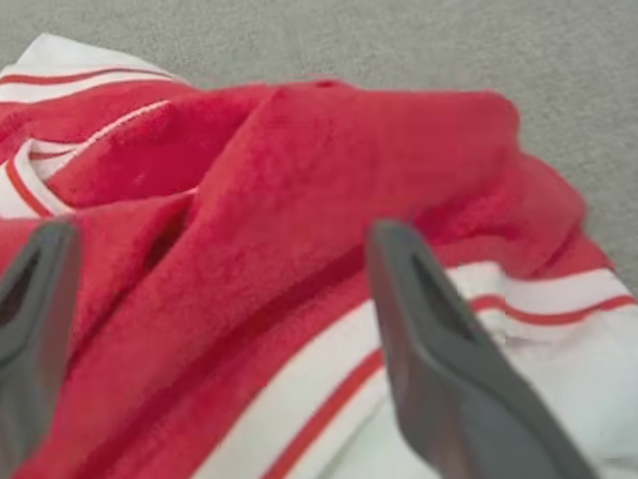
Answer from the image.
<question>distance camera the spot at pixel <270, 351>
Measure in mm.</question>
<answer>Approx. 154 millimetres.</answer>
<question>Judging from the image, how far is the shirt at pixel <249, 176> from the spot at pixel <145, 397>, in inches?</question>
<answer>Approx. 1.9 inches.</answer>
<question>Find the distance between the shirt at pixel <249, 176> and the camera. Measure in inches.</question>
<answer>Approx. 5.9 inches.</answer>
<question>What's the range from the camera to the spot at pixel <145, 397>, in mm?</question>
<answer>Approx. 144 millimetres.</answer>
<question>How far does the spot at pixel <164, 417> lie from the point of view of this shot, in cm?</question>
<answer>Approx. 14.9 centimetres.</answer>
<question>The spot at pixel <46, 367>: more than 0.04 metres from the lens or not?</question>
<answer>Yes.</answer>
